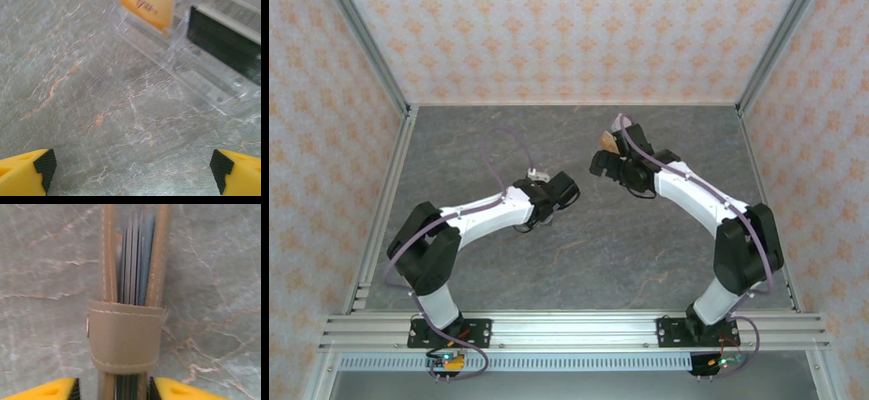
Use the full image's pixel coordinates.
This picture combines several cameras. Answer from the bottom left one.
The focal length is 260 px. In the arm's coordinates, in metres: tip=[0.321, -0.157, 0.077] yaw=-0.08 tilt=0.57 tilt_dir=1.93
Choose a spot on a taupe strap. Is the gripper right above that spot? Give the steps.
Taupe strap: at (126, 353)
Going straight down, the gripper lands at: (114, 390)
Offset right in the image ≈ 0.006 m
Offset up in the image ≈ 0.015 m
Image right, in the arm's axes = (cos(yaw), sin(yaw)) = (cos(-0.08), sin(-0.08)) = (0.997, -0.080)
Image up, in the arm's axes = (-sin(yaw), cos(yaw)) = (0.080, 0.997)
Move = offset right × image right + offset up × image up = 0.006 × (0.997, -0.080) + 0.015 × (0.080, 0.997) = (0.007, 0.014) m
New position = tip + move = (0.321, -0.157) + (0.007, 0.014) = (0.328, -0.143) m
Length of the move = √(0.007² + 0.014²) = 0.016 m
Lined up (within 0.02 m)? 0.016 < 0.02, so yes
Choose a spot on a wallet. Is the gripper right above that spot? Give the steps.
Wallet: at (127, 334)
Going straight down, the gripper lands at: (114, 390)
Offset right in the image ≈ 0.006 m
Offset up in the image ≈ 0.022 m
Image right, in the arm's axes = (cos(yaw), sin(yaw)) = (cos(-0.08), sin(-0.08)) = (0.997, -0.080)
Image up, in the arm's axes = (-sin(yaw), cos(yaw)) = (0.080, 0.997)
Move = offset right × image right + offset up × image up = 0.006 × (0.997, -0.080) + 0.022 × (0.080, 0.997) = (0.008, 0.021) m
New position = tip + move = (0.321, -0.157) + (0.008, 0.021) = (0.329, -0.136) m
Length of the move = √(0.008² + 0.021²) = 0.022 m
Lined up (within 0.02 m)? 0.022 ≥ 0.02, so no
